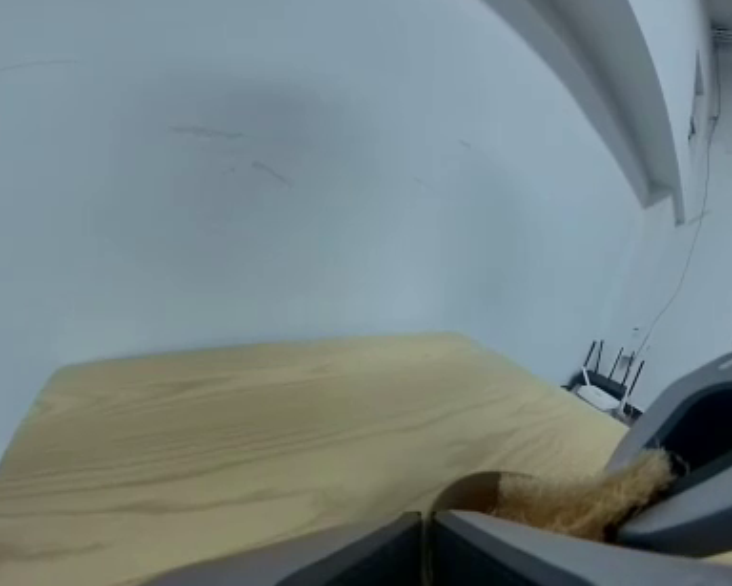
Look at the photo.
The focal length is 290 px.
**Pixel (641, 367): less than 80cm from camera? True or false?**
false

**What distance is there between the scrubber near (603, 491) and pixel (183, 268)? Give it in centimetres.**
The distance is about 37.9cm.

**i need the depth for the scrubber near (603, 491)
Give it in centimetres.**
Roughly 6.7cm.

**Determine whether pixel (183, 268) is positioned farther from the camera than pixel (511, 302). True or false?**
false

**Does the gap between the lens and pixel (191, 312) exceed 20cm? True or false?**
true

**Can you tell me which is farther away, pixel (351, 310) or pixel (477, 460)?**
Pixel (351, 310) lies farther out.

